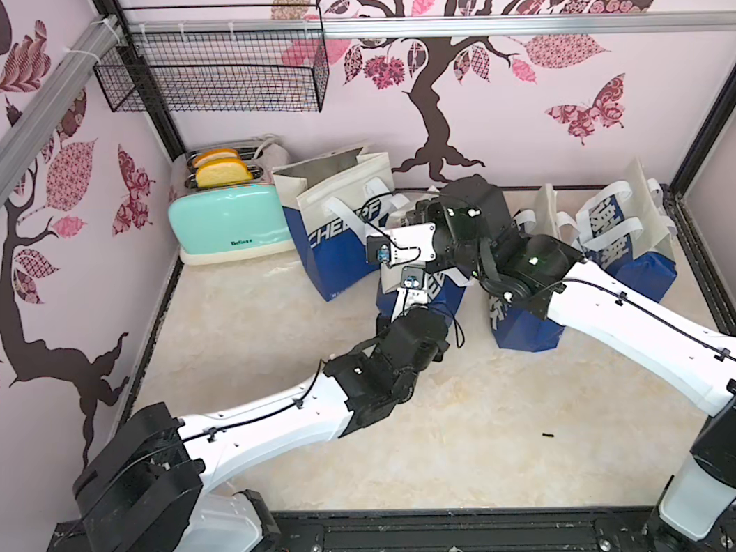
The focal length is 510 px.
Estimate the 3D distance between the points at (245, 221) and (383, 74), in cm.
41.3
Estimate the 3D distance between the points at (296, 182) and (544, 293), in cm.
53.4
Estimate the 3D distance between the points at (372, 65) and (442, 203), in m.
0.588
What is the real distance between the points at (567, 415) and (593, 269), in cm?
46.0
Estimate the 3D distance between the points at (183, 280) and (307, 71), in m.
0.554
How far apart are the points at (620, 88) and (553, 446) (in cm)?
73.5
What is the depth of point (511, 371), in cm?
94.0
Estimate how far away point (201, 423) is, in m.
0.464
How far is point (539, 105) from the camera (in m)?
1.109
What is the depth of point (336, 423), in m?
0.554
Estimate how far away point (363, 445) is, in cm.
85.8
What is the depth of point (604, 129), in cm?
115.7
